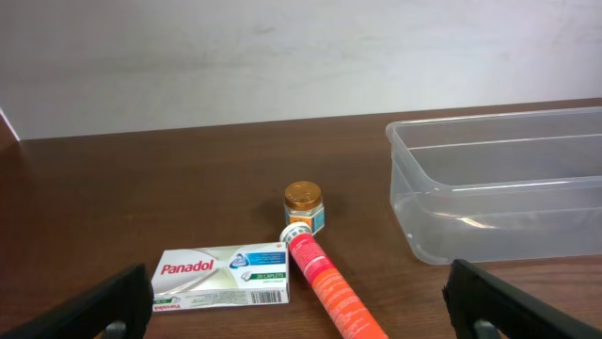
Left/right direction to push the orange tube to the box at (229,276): left.
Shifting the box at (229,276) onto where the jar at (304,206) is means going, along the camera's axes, 6.6 cm right, 5.5 cm up and 5.1 cm forward.
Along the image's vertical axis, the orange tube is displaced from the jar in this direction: down.
